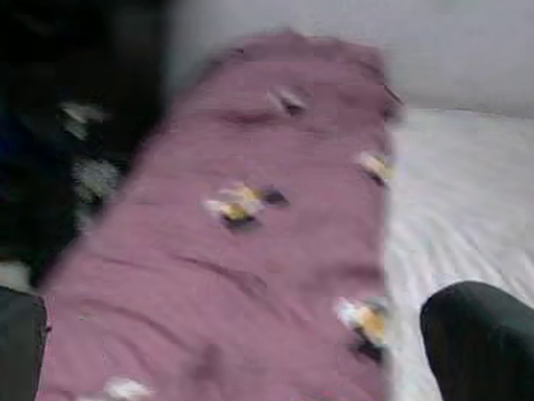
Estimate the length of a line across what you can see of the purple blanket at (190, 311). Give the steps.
Physical size ≈ 40.2 cm
Edges: (47, 285), (351, 341)
Size in pixels = √((351 - 47)² + (341 - 285)²) = 309 px
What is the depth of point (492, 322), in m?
0.082
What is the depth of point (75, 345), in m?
0.679
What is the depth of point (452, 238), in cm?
93.5
